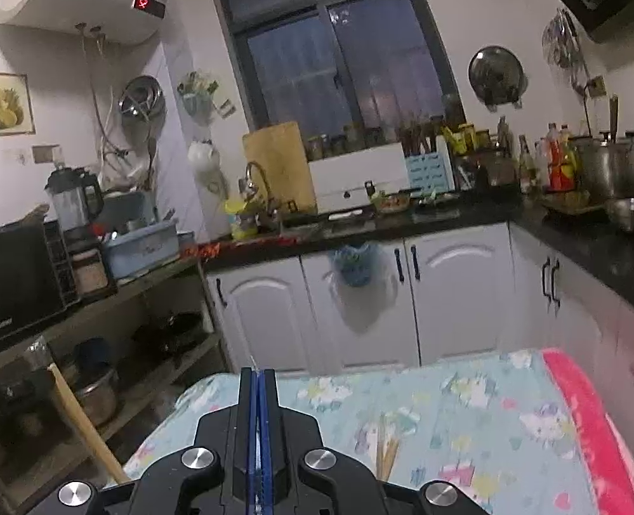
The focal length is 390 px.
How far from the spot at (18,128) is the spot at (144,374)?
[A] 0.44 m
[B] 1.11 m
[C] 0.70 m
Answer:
B
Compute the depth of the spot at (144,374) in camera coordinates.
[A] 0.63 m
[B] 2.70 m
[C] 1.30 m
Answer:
C
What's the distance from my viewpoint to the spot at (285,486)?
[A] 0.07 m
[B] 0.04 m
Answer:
A
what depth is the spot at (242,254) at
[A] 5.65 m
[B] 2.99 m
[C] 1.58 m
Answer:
C
